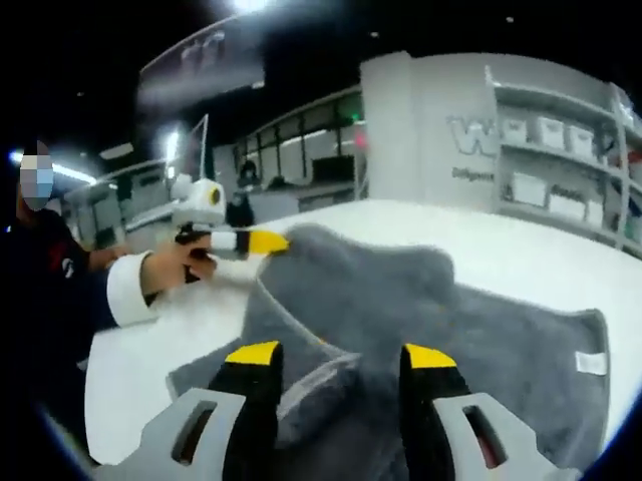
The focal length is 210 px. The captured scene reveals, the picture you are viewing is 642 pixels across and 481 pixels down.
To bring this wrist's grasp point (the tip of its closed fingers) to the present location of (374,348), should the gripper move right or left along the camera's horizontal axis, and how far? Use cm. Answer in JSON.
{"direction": "right", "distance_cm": 2.6}

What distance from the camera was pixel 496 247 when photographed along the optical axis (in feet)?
1.296

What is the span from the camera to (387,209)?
81.5cm

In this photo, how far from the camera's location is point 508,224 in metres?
0.565

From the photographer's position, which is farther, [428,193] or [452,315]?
[428,193]

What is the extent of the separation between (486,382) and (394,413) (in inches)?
3.32

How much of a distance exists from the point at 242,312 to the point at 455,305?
0.883ft

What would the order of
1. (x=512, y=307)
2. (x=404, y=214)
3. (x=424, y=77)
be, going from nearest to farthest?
(x=512, y=307) < (x=404, y=214) < (x=424, y=77)

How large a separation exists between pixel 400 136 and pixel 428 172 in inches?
22.41

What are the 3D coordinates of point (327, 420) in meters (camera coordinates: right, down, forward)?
(-0.005, 0.122, 0.115)

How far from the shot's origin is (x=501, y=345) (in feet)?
0.491

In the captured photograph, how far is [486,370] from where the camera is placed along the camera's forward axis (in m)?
0.130

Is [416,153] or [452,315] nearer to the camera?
[452,315]

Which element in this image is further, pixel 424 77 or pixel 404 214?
pixel 424 77

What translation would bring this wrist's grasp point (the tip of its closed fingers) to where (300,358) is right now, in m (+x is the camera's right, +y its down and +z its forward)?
(-0.042, 0.044, 0.047)

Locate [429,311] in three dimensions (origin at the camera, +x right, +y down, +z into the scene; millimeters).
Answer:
(108, 70, 218)

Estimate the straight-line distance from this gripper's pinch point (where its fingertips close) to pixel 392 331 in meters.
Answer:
0.086

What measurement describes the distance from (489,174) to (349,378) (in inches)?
104.59

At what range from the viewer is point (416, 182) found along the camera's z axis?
2.401m

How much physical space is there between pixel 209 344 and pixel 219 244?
0.392 ft

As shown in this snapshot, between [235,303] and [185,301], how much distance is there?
9.5 centimetres

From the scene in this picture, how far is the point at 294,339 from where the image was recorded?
19.4 centimetres

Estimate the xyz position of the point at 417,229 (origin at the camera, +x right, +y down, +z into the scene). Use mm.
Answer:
(224, -52, 542)

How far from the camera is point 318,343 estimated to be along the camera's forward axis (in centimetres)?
18.7

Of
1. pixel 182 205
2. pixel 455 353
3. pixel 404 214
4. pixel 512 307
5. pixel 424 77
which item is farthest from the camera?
pixel 424 77

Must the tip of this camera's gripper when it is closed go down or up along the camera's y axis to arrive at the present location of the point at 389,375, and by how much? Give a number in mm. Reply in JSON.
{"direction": "down", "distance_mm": 48}

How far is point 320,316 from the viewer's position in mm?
219
